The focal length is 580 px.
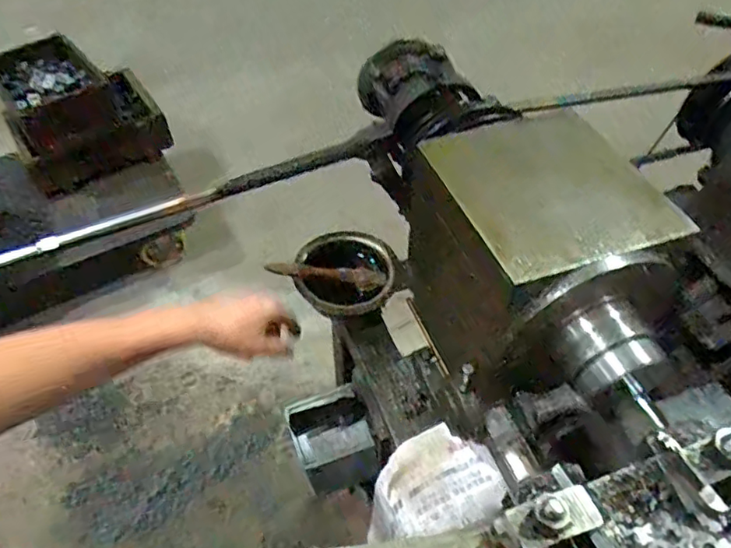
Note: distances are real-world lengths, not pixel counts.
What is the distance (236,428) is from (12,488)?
1.693ft

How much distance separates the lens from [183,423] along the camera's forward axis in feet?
4.528

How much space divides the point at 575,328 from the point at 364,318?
1.059 feet

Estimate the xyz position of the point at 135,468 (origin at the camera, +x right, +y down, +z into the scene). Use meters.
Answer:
(-0.538, 0.455, 1.327)

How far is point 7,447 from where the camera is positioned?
1315mm

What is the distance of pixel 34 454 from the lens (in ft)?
4.343

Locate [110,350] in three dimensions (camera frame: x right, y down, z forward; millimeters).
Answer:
(-216, 65, 481)

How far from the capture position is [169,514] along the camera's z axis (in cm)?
130.0

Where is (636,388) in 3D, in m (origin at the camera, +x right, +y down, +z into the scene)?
(0.198, 0.084, 0.429)

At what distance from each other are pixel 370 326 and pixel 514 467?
26.4 centimetres

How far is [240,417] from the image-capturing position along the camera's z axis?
1.402m

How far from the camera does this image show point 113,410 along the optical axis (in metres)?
1.384

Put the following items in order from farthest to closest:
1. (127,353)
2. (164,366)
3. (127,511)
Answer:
(164,366), (127,511), (127,353)

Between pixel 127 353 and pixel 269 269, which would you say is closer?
pixel 127 353

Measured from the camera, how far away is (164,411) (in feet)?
4.591

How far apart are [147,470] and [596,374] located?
1194 millimetres

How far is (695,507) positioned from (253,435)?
1111mm

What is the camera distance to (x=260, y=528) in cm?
130.3

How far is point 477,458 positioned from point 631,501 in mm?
207

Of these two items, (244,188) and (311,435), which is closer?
(244,188)

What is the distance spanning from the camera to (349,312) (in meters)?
0.712

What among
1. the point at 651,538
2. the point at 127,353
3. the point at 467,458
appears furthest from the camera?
the point at 467,458

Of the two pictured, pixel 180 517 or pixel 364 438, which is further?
pixel 180 517
